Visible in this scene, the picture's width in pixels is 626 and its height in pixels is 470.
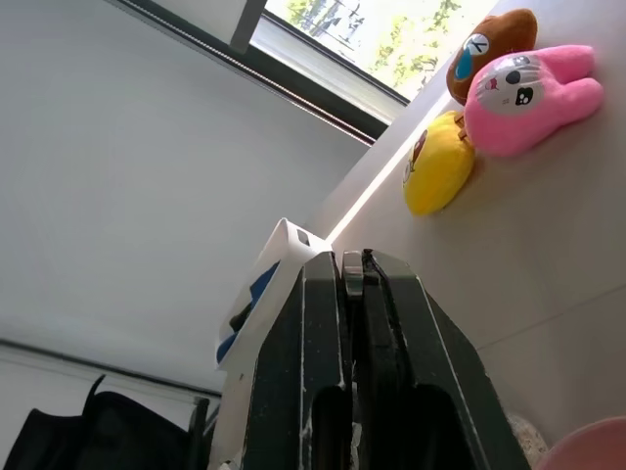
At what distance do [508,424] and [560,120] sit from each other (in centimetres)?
27.4

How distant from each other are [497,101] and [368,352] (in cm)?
26.7

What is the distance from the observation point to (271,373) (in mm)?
61

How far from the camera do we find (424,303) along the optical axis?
7.0cm

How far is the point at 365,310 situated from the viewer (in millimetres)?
71

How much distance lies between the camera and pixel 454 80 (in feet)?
1.108

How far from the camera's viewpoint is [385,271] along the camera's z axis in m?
0.079

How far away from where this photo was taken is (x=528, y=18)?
0.301m

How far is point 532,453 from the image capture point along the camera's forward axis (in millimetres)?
207

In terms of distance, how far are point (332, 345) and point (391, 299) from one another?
16 millimetres

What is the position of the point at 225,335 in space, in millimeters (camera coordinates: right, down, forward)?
(-142, 170, 664)

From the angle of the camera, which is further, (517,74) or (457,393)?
(517,74)

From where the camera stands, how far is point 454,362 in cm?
6.1

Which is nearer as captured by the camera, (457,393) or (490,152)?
(457,393)

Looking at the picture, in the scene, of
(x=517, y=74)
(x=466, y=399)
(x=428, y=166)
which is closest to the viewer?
(x=466, y=399)

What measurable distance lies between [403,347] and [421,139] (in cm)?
34.2

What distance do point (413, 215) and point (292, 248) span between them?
0.545ft

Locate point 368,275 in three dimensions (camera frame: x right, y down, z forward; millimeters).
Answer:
(12, 8, 79)

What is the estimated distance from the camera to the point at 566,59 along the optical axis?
0.860ft

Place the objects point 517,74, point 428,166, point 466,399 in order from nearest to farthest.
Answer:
point 466,399 < point 517,74 < point 428,166

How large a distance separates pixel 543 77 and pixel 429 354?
27.6 centimetres

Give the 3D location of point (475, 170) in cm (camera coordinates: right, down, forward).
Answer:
(16.2, -6.3, 37.0)
